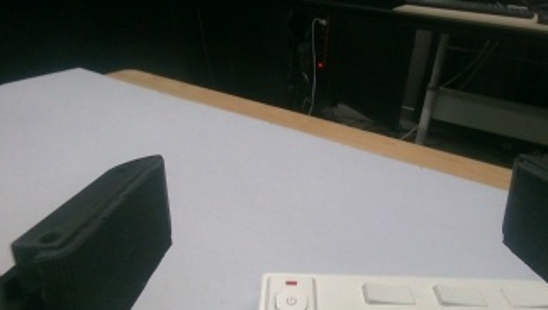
nearer of the spot at pixel (374, 51) and the spot at pixel (94, 46) = spot at pixel (94, 46)
the spot at pixel (538, 139) depth estimate (mm) = 1575
further back: the spot at pixel (543, 17) or the spot at pixel (287, 238) = spot at pixel (543, 17)
direct distance the spot at pixel (250, 290)–the spot at pixel (94, 46) (mm) = 1099
nearest pick (the spot at pixel (250, 290), the spot at pixel (223, 82)) = spot at pixel (250, 290)
